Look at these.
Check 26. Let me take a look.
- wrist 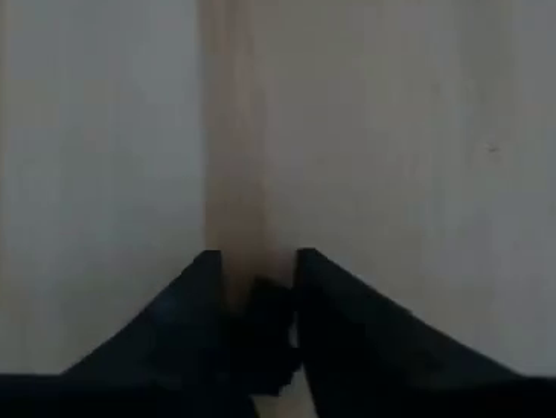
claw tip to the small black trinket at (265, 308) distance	1.3 centimetres.
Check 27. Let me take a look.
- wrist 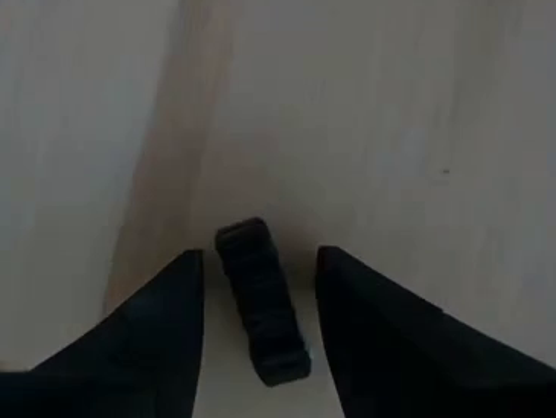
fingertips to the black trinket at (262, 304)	Right: 0.0 centimetres, down: 0.3 centimetres, back: 0.9 centimetres.
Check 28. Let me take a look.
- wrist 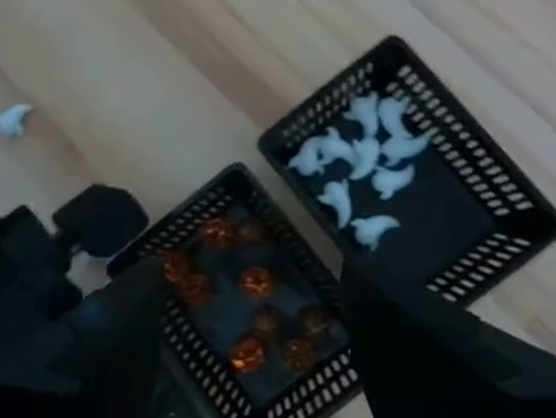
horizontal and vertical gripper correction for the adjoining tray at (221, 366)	Left: 0.1 centimetres, down: 18.4 centimetres.
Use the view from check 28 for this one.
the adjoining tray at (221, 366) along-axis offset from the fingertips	18.5 centimetres.
